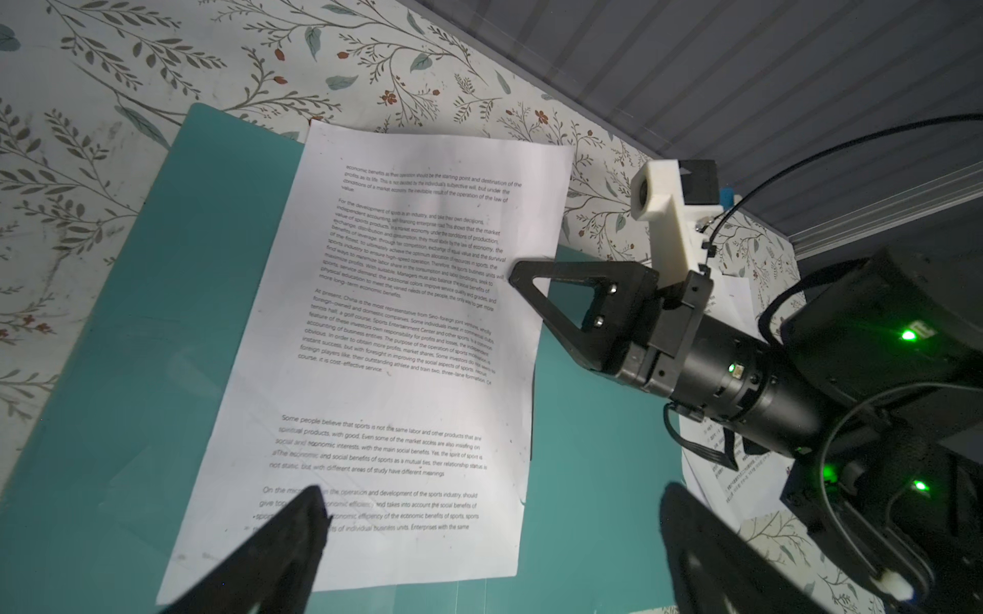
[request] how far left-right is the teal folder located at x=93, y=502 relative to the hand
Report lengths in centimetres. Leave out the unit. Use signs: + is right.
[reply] -19.6
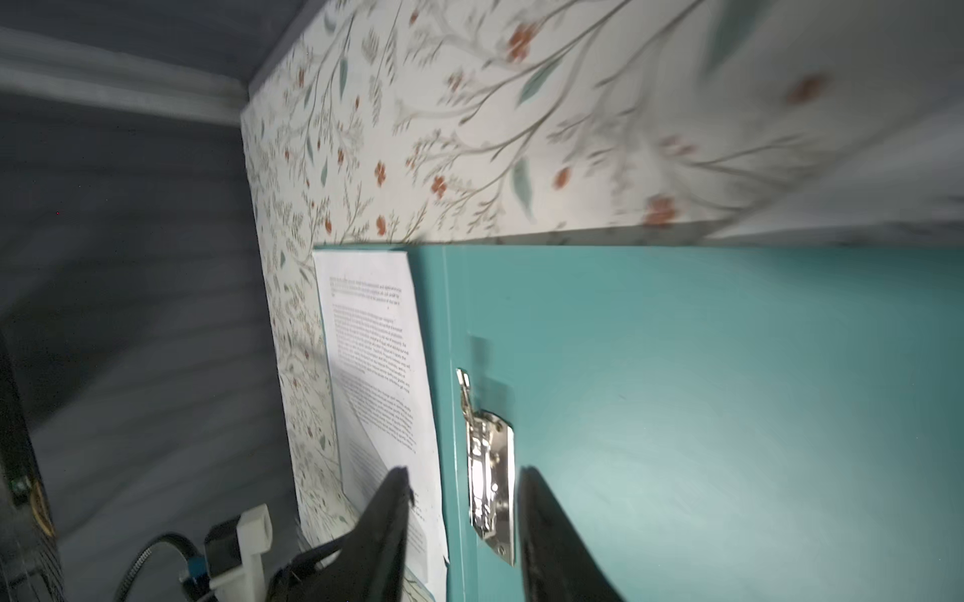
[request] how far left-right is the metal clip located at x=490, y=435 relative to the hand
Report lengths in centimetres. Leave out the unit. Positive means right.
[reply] 1.9
